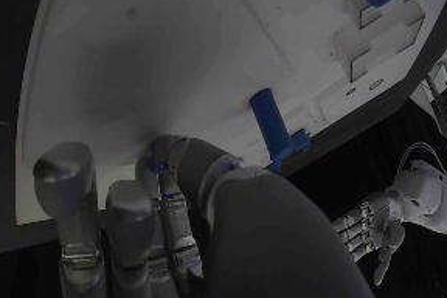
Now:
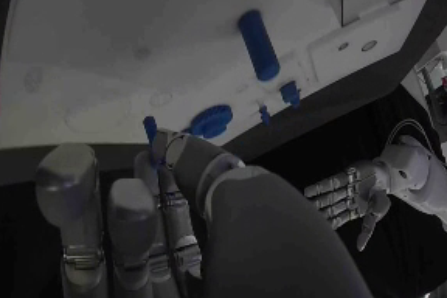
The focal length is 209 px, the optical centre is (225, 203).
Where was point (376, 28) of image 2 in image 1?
[383, 69]
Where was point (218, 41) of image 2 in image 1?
[229, 118]
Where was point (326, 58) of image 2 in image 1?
[334, 103]
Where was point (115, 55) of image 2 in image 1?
[129, 148]
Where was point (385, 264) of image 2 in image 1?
[403, 280]
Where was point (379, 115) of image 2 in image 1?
[387, 130]
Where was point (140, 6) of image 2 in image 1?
[150, 108]
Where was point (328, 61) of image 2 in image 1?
[336, 105]
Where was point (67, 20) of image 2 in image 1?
[78, 132]
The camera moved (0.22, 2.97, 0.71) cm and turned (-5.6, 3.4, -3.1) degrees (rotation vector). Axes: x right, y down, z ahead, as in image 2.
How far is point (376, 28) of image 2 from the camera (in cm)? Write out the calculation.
Same point in image 1: (383, 69)
Lens distortion: too large to triangulate
Depth by eye ≈ 16.7 cm
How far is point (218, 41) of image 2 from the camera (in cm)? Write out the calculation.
Same point in image 1: (229, 118)
Lens distortion: too large to triangulate
Depth by eye ≈ 13.0 cm
